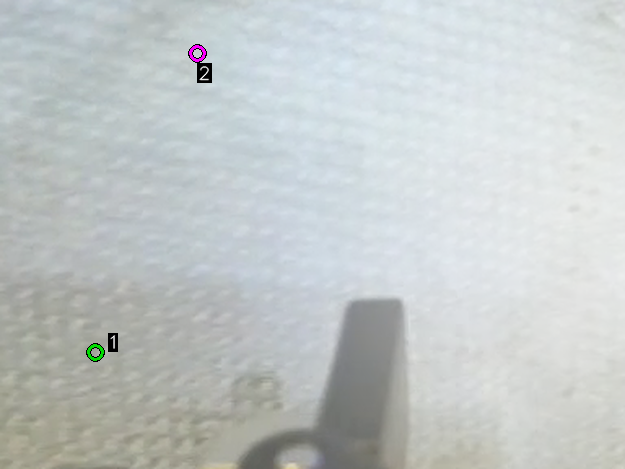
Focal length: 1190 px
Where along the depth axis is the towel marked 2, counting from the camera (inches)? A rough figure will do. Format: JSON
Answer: {"result_in": 9}
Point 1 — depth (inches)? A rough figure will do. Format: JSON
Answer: {"result_in": 10}
